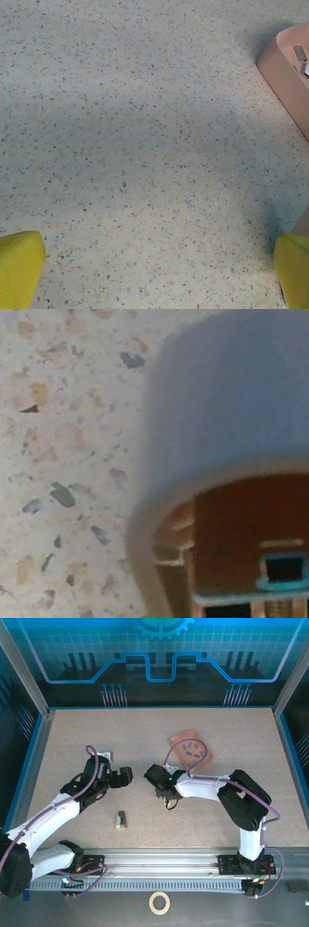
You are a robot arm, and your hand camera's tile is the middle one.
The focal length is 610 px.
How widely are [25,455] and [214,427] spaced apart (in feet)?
0.226

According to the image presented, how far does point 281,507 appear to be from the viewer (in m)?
0.054

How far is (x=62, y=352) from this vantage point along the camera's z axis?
10.9cm

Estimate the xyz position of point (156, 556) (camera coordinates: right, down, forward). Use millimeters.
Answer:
(0, 8, 56)

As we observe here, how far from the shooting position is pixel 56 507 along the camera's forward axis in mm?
112

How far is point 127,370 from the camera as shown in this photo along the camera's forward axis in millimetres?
106

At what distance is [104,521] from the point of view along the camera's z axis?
0.359 ft

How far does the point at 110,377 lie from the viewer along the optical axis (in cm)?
10.7

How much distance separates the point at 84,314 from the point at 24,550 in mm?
43

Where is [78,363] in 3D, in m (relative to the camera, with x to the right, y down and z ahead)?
(-0.013, -0.017, 0.109)

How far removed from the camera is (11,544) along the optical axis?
4.50 inches

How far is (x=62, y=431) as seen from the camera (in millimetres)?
110

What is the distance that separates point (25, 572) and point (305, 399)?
0.078 meters

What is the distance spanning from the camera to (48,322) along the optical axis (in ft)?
0.360

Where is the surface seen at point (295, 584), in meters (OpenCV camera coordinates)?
(0.012, 0.011, 0.053)
